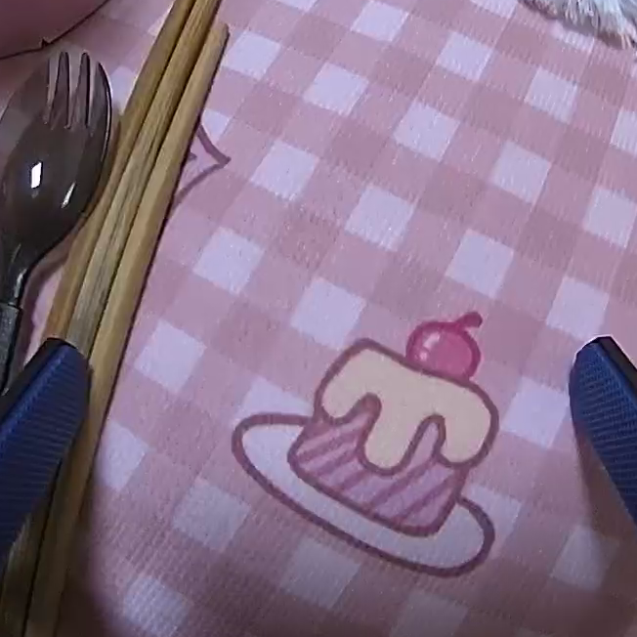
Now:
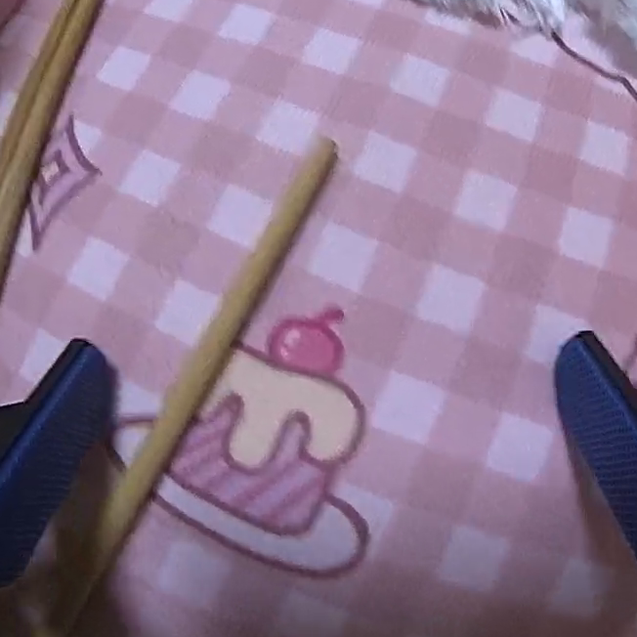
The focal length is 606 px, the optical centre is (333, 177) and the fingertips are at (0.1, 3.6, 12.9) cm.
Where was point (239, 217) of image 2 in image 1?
[378, 218]
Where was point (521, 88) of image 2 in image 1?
out of view
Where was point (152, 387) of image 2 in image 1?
[287, 385]
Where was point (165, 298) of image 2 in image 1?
[302, 296]
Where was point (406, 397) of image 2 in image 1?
[535, 402]
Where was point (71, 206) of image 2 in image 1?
[198, 194]
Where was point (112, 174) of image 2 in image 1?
[244, 164]
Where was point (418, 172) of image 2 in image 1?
[551, 185]
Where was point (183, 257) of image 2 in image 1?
[321, 255]
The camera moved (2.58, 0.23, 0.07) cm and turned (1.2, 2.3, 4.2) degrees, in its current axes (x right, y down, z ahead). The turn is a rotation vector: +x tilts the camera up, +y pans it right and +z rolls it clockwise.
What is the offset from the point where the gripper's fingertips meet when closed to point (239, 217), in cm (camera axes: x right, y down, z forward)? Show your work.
In image 1: (378, 218)
Lens distortion: small
With the camera's turn undone = (378, 218) rotated by (-1.2, -2.3, -4.2) degrees = (357, 228)
Parallax in x = 357 - 239 = 118 px
Pixels from centre = 357 - 333 = 24 px
Depth = (focal length * move right - pixels from centre * move ahead) / parallax = (606 * 2.58 - 24 * 0.07) / 118 = (1563.48 - 1.68) / 118 = 1561.8 / 118 = 13.2 cm
Right of the camera = (x - centre x) * depth / focal length = (239 - 333) * 13.2 / 606 = -2.0 cm
Down from the camera = (y - centre y) * depth / focal length = (217 - 177) * 13.2 / 606 = 0.9 cm
From the fingertips = (right, down, depth) - fingertips = (-2.0, 0.9, 13.2) - (0.1, 3.6, 12.9) = (-2.1, -2.7, 0.3) cm
If I closed now, would that point be between the fingertips? no
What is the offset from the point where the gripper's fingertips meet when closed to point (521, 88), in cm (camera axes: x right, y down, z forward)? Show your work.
In image 1: out of view, so can't triangulate
Estimated depth ~ 14.4 cm
Right of the camera ~ 4.6 cm
Down from the camera ~ -2.2 cm
From the fingertips = (right, down, depth) - fingertips = (4.6, -2.2, 14.4) - (0.1, 3.6, 12.9) = (4.5, -5.8, 1.5) cm
If I closed now, would that point be between the fingertips? no
